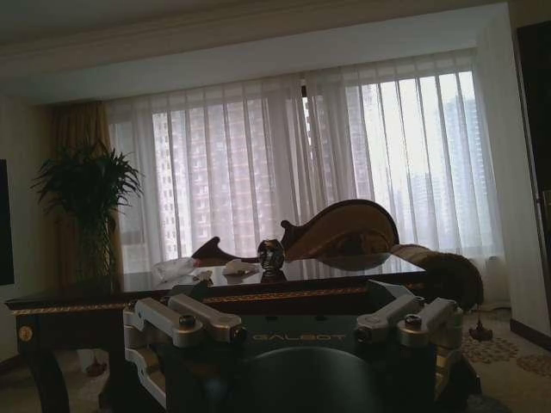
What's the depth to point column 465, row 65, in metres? I'd say 3.013 metres.
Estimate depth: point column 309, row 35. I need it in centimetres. 232.1 centimetres.
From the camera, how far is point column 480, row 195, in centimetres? 295.5 centimetres.
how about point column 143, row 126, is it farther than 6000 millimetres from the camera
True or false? False.
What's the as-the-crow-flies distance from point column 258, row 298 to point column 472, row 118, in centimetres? Best guess: 297.7 centimetres.
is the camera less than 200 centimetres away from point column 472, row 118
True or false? False.
